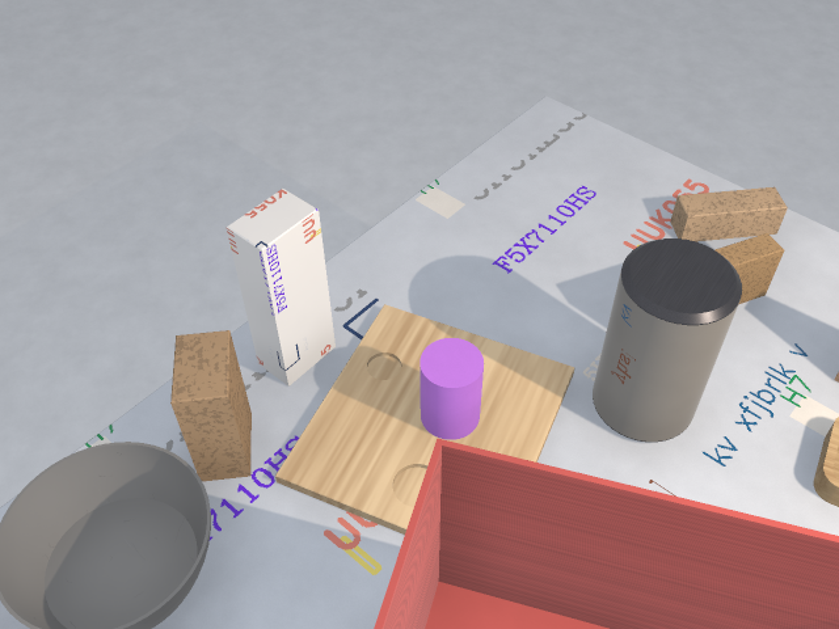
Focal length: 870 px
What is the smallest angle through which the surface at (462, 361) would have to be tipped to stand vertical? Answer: 90°
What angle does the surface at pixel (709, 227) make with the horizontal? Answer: 90°
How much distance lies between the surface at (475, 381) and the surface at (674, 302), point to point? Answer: 5 inches
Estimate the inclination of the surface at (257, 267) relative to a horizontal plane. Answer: 90°
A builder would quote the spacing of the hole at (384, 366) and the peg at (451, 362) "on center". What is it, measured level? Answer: 2 inches
